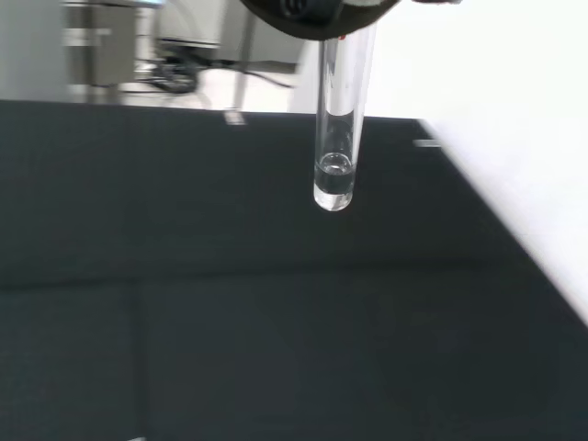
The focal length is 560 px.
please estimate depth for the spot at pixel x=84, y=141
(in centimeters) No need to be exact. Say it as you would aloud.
Seventy-two centimetres.
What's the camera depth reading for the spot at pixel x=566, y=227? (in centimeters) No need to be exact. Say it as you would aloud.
Seventy-four centimetres.
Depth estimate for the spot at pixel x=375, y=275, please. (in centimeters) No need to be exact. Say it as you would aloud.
Sixty-five centimetres.
